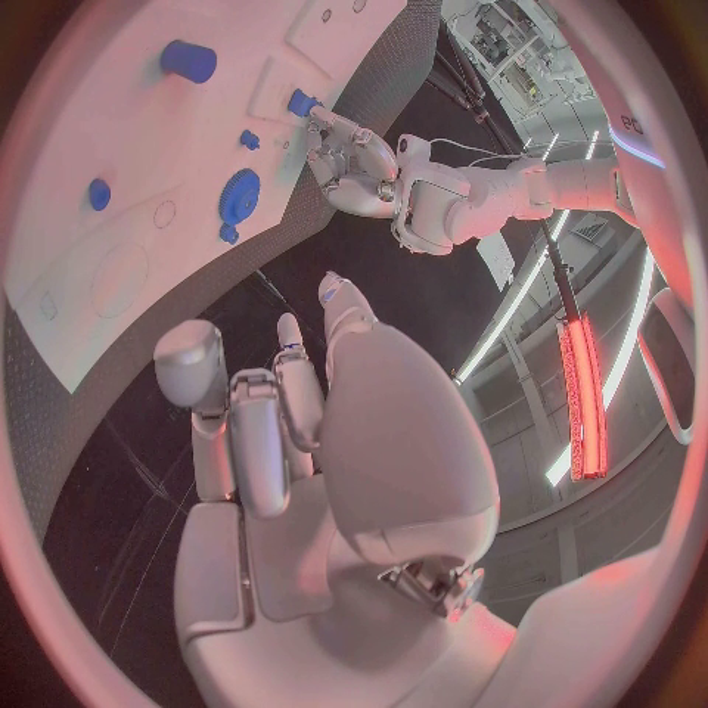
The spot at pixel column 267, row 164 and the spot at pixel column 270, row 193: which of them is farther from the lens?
spot at pixel column 270, row 193
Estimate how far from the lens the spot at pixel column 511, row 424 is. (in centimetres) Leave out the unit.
184.7
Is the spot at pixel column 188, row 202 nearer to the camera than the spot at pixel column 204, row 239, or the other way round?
spot at pixel column 188, row 202
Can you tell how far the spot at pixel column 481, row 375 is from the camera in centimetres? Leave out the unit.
237.3
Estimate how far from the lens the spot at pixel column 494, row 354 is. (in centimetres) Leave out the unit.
221.1
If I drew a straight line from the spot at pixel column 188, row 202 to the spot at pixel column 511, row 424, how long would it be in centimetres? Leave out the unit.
283.0
